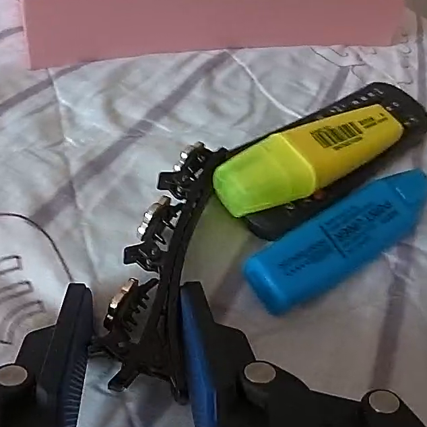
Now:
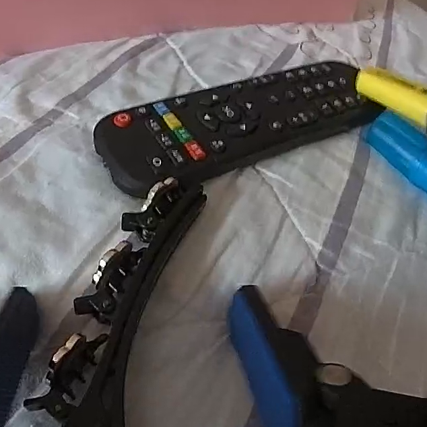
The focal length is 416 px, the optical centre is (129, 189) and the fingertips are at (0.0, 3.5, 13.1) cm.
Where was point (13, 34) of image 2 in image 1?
[86, 41]
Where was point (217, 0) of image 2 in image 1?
[277, 20]
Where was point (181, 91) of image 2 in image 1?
[259, 109]
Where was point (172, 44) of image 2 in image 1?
[240, 61]
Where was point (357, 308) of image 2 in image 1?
out of view
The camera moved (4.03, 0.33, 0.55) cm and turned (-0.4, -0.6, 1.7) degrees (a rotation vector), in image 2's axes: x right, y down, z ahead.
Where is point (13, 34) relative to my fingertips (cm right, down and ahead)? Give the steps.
Match in image 1: (86, 41)
Lens distortion: too large to triangulate
Estimated depth ≈ 21.0 cm
Right of the camera ≈ -6.3 cm
Down from the camera ≈ -8.4 cm
From the fingertips = (right, down, depth) − fingertips = (-6.3, -8.4, 21.0) − (0.0, 3.5, 13.1) = (-6.3, -11.9, 7.9) cm
Is that point where the fingertips would close? no
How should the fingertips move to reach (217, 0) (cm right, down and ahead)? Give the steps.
Match in image 1: (277, 20)
Lens distortion: too large to triangulate
Estimated depth ≈ 22.8 cm
Right of the camera ≈ 5.3 cm
Down from the camera ≈ -11.4 cm
From the fingertips = (right, down, depth) − fingertips = (5.3, -11.4, 22.8) − (0.0, 3.5, 13.1) = (5.3, -14.9, 9.7) cm
Is that point where the fingertips would close? no
